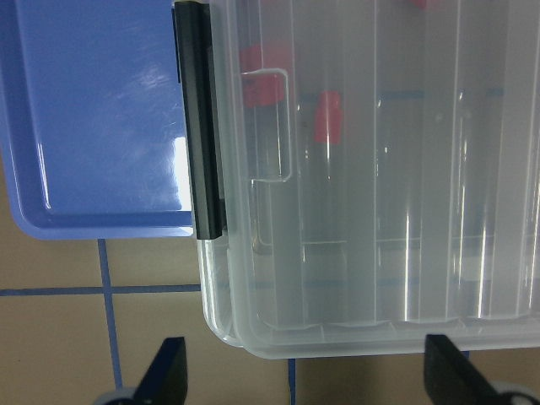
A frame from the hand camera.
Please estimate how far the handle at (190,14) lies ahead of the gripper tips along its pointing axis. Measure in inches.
5.3in.

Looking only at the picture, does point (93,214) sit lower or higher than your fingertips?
In the picture, point (93,214) appears higher than the fingertips.

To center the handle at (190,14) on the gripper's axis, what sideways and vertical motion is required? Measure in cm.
Go 7.1cm left and 17.8cm up.

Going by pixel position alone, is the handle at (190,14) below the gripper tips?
No.

